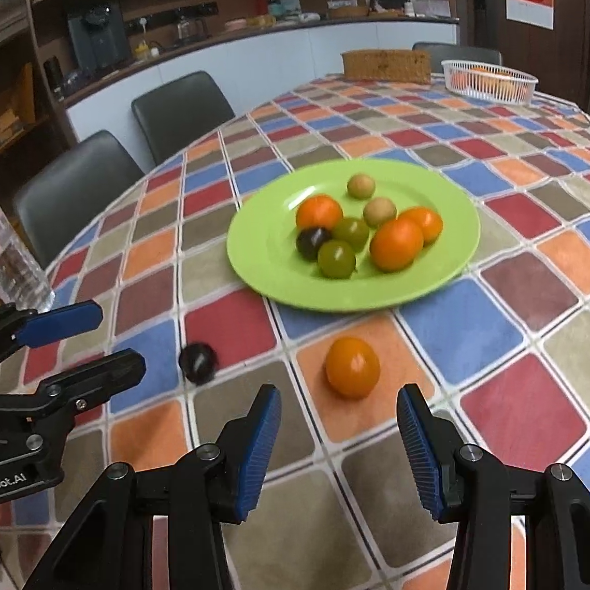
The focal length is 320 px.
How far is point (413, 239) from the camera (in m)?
0.21
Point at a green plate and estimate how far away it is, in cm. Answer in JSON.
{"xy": [262, 255], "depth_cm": 25.0}
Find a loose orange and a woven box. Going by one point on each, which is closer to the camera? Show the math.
Loose orange: pixel (353, 367), depth: about 16.6 cm
Woven box: pixel (386, 66), depth: about 70.8 cm
Depths: 16.6 < 70.8
Closer to the camera: loose orange
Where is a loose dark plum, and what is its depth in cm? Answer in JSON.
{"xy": [198, 361], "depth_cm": 18.4}
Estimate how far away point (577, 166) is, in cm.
35.4
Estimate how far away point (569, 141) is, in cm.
42.5
